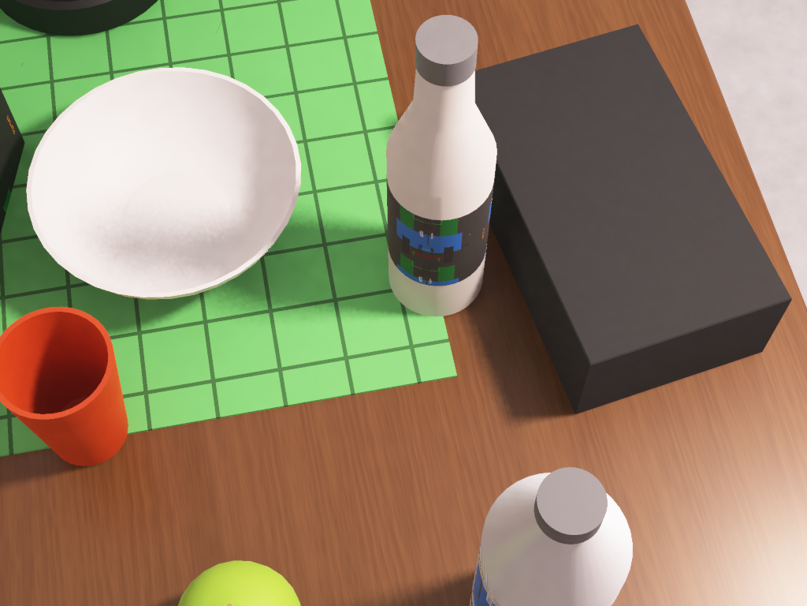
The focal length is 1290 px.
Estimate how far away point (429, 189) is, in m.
0.68
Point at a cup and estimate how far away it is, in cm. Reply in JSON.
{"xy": [61, 378], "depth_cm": 75.5}
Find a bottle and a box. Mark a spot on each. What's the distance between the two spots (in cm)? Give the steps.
Bottle: pixel (553, 544), depth ≈ 56.0 cm
Box: pixel (620, 222), depth ≈ 76.0 cm
Difference across the image ≈ 16.5 cm
Depth difference = 76.0 - 56.0 = 20.0 cm
Distance = √(difference across the image² + depth difference²) = √(16.5² + 20.0²) = 25.9 cm
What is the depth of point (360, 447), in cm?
76.9
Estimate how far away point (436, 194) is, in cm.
68.5
